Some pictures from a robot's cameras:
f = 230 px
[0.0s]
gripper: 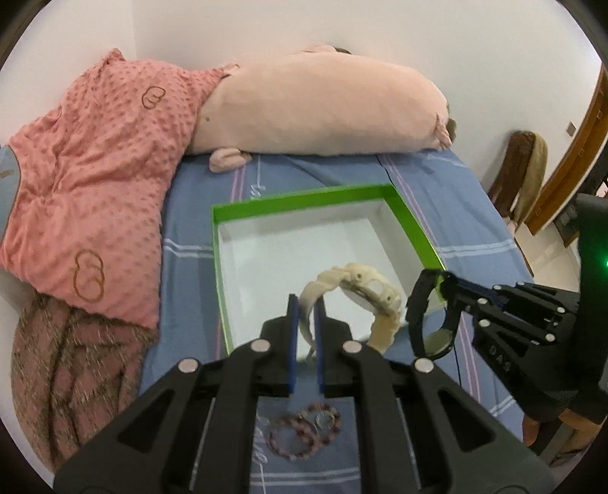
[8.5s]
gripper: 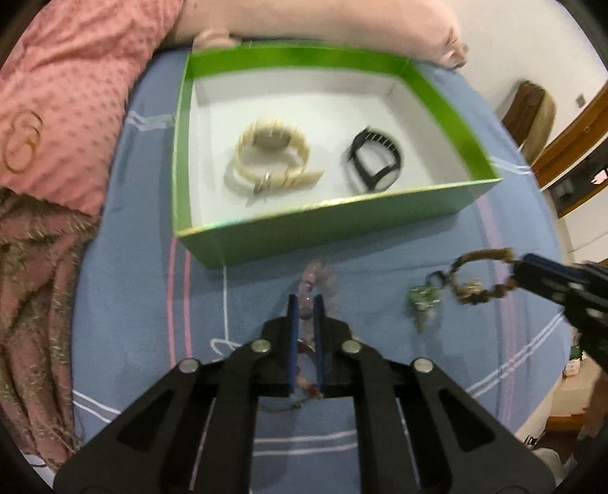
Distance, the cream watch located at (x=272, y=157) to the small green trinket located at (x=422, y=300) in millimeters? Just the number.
186

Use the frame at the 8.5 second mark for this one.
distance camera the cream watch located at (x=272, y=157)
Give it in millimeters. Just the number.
208

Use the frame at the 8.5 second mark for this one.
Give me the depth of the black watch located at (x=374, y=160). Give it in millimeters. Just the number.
230

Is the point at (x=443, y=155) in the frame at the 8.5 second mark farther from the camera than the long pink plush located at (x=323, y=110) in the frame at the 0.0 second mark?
no

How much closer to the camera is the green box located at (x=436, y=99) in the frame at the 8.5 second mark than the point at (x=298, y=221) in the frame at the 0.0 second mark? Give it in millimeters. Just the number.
149

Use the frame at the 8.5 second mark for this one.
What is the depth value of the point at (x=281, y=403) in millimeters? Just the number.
142

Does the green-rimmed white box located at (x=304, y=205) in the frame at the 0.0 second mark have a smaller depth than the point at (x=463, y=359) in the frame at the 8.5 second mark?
no

